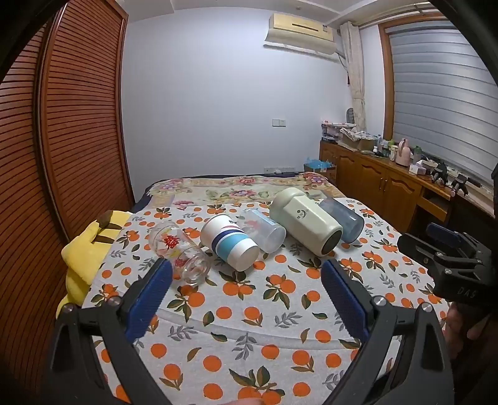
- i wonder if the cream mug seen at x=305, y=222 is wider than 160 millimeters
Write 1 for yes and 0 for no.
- 0
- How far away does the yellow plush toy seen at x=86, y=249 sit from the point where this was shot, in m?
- 0.397 meters
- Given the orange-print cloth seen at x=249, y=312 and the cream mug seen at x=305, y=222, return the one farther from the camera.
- the cream mug
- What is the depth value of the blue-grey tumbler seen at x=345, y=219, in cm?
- 35.4 centimeters
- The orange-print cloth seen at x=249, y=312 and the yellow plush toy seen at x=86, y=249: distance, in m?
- 0.497 meters
